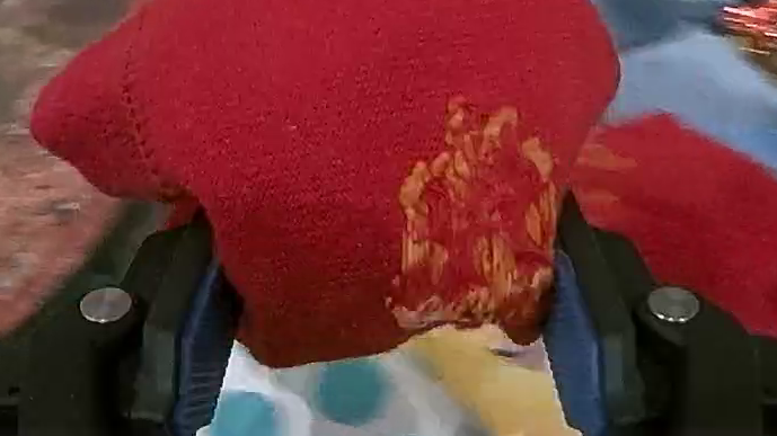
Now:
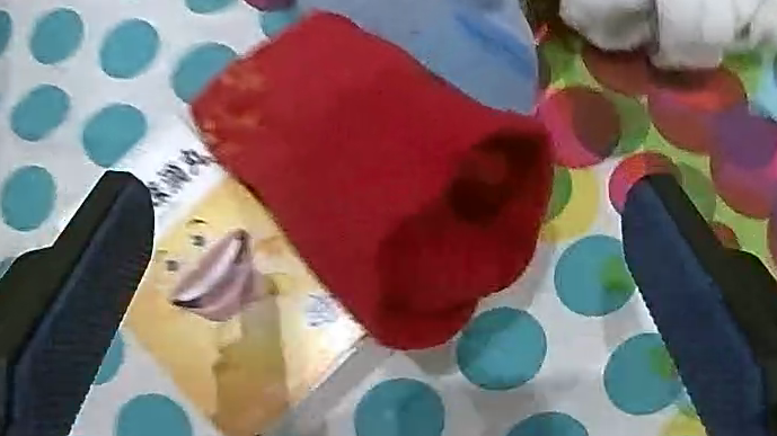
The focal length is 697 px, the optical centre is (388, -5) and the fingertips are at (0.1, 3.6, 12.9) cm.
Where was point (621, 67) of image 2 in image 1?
out of view
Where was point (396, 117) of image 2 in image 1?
[766, 205]
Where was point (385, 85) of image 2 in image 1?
[745, 182]
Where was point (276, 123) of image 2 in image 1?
[642, 199]
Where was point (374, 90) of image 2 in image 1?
[738, 185]
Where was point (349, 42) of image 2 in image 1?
[703, 141]
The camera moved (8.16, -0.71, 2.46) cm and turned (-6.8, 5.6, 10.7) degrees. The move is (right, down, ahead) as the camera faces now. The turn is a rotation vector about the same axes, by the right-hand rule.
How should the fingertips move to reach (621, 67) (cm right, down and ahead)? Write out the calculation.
Same point in image 1: out of view, so can't triangulate
Depth ~ 21.8 cm
Right of the camera ~ 7.6 cm
Down from the camera ~ 2.3 cm
Offset = (right, down, depth) - fingertips = (7.6, 2.3, 21.8) - (0.1, 3.6, 12.9) = (7.5, -1.3, 8.9) cm
Between the fingers? no
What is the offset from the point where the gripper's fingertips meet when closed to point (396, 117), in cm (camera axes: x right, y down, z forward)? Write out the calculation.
Same point in image 1: (766, 205)
Lens distortion: too large to triangulate
Depth ~ 13.7 cm
Right of the camera = (x - centre x) * depth / focal length = (396 - 388) * 13.7 / 697 = 0.2 cm
Down from the camera = (y - centre y) * depth / focal length = (117 - (-5)) * 13.7 / 697 = 2.4 cm
Offset = (right, down, depth) - fingertips = (0.2, 2.4, 13.7) - (0.1, 3.6, 12.9) = (0.1, -1.2, 0.8) cm
Between the fingers? maybe
